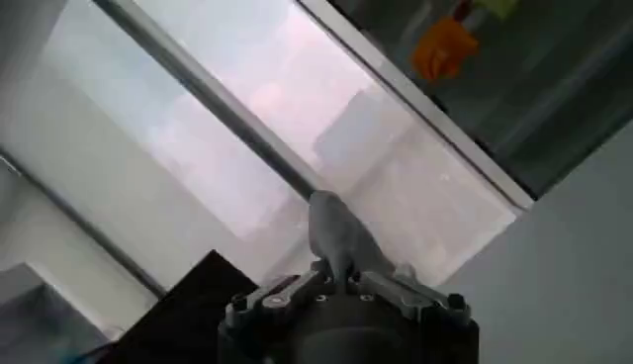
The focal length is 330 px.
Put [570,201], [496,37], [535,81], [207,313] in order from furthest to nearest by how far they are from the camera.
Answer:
[496,37] → [535,81] → [207,313] → [570,201]

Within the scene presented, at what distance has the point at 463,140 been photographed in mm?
1466

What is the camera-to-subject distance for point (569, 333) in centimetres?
36.7

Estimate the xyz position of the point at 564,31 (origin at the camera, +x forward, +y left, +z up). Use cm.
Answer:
(129.0, -98.3, 61.7)

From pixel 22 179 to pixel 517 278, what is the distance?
2883 millimetres

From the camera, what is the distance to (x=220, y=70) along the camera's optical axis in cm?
179.8

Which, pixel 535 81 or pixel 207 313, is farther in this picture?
pixel 535 81

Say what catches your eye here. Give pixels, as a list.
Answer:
- grey shirt (335, 230)

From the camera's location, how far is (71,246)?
2246 mm

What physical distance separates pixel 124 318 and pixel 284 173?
5.334 feet

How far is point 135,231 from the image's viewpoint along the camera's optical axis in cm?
212.9

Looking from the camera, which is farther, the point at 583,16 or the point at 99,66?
the point at 99,66

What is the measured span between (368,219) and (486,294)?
1306 millimetres

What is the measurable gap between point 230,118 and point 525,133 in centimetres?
142.6

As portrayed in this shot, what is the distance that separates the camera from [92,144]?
2.051 meters

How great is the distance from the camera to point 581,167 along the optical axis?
560 mm

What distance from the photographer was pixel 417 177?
1719 millimetres

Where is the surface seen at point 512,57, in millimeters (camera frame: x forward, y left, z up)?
(1336, -806, 529)
